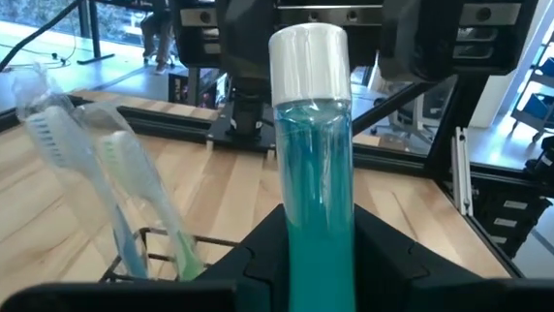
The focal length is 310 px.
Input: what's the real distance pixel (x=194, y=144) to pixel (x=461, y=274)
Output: 53 centimetres.
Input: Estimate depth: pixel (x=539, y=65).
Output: 344 centimetres.
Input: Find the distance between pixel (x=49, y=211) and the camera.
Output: 35 centimetres.
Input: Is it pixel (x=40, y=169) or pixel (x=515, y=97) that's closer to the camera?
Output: Pixel (x=40, y=169).
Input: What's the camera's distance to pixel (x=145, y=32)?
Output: 364 centimetres.
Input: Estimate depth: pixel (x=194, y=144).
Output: 55 centimetres.
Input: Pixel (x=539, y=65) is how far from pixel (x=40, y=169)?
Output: 461 centimetres.
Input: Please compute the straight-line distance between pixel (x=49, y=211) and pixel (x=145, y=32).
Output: 381 centimetres.
